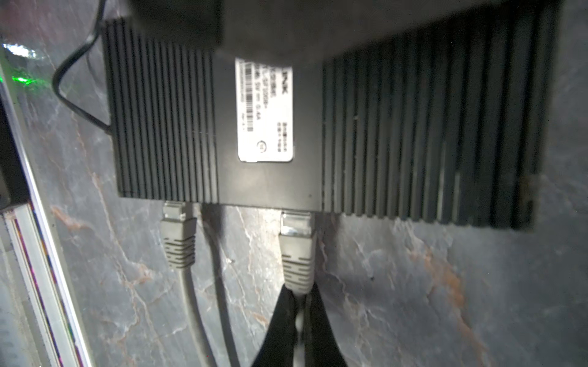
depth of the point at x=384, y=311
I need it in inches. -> 3.5
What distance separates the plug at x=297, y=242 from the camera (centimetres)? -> 7.9
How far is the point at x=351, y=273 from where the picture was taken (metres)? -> 0.091
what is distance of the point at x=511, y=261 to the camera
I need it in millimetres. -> 73
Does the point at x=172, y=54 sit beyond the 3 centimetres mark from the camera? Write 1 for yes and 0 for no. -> 1
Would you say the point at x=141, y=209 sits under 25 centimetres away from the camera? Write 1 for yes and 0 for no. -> 1
